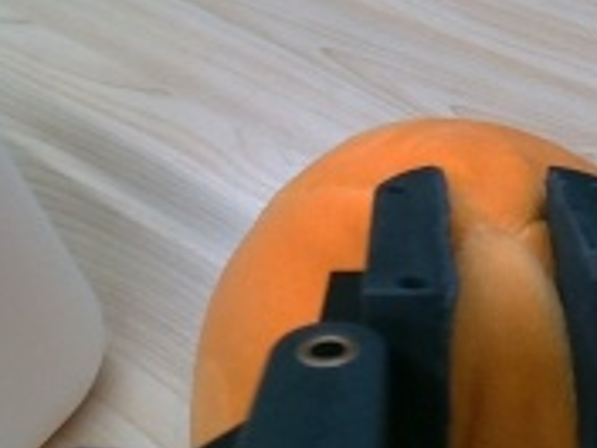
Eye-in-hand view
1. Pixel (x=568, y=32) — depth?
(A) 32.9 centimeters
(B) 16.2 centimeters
A
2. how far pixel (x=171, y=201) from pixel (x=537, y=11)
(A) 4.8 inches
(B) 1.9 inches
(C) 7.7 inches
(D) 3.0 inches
C
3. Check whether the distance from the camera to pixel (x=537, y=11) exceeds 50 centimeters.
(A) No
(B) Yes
A
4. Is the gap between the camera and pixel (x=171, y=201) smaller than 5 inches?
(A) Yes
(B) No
B
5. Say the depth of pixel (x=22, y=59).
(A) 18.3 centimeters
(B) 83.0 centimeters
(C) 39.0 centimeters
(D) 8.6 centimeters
C
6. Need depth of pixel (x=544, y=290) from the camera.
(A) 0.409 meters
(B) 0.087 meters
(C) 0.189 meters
B
